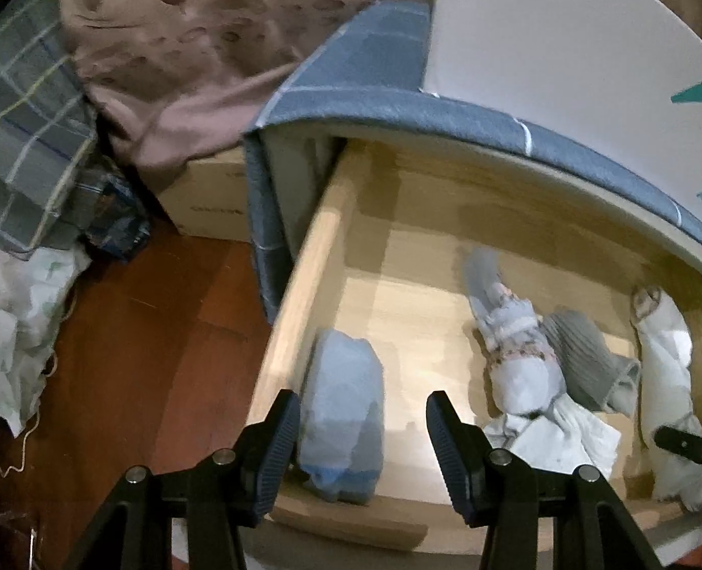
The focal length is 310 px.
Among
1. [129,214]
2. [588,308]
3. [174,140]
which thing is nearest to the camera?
[588,308]

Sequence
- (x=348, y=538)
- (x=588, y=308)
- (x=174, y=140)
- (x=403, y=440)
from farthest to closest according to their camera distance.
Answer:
(x=174, y=140)
(x=588, y=308)
(x=403, y=440)
(x=348, y=538)

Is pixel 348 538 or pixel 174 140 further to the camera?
pixel 174 140

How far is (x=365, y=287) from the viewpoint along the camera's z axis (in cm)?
25.3

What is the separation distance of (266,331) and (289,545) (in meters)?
0.50

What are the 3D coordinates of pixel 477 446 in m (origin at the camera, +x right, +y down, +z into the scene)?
(0.036, 0.045, 0.075)

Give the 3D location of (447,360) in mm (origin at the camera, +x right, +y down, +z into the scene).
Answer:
(73, 57, 226)

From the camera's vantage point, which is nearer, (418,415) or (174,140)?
(418,415)

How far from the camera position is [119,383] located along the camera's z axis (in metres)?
0.52

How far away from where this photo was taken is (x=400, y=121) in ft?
0.43

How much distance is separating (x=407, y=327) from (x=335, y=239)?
0.300ft

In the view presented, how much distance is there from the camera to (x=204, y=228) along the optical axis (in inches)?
25.38

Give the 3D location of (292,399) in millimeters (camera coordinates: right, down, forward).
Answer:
(-21, 40, 104)

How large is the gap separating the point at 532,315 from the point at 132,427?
703 millimetres

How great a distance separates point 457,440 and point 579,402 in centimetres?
16.1

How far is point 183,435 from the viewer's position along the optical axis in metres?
0.48

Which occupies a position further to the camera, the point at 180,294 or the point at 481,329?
the point at 180,294

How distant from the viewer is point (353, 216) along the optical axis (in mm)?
250

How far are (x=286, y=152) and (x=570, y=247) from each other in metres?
0.29

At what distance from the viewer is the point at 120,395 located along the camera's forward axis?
0.51 metres

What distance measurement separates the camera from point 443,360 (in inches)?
8.90

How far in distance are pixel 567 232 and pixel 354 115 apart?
0.926 feet

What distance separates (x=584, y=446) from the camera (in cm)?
14.9
